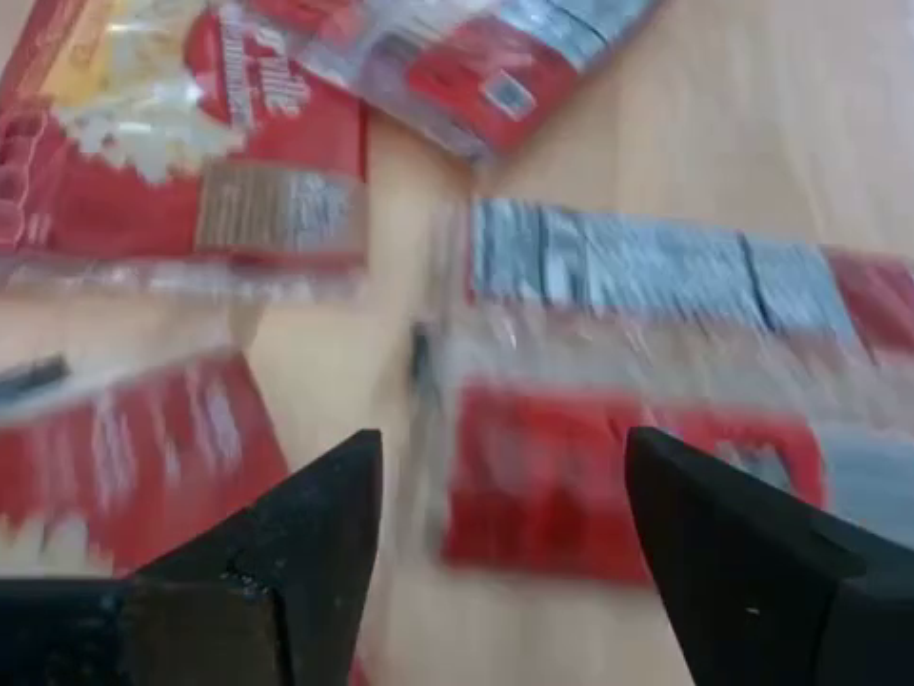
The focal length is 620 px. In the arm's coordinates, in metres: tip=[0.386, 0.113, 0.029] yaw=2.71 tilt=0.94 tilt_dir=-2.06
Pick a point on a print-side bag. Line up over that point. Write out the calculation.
Print-side bag: pixel (690, 363)
Spot straight below the gripper: (482, 495)
Error right in the image ≈ 0.053 m
Error up in the image ≈ 0.035 m
Image right, in the arm's axes = (cos(yaw), sin(yaw)) = (cos(2.71), sin(2.71)) = (-0.908, 0.418)
Image up, in the arm's axes = (-sin(yaw), cos(yaw)) = (-0.418, -0.908)
Move = error right × image right + error up × image up = 0.053 × (-0.908, 0.418) + 0.035 × (-0.418, -0.908) = (-0.063, -0.010) m
New position = tip + move = (0.386, 0.113) + (-0.063, -0.010) = (0.323, 0.103) m
Distance to move = √((-0.063)² + (-0.010)²) = 0.064 m
Lined up before the move (within 0.02 m)? 0.064 ≥ 0.02, so no
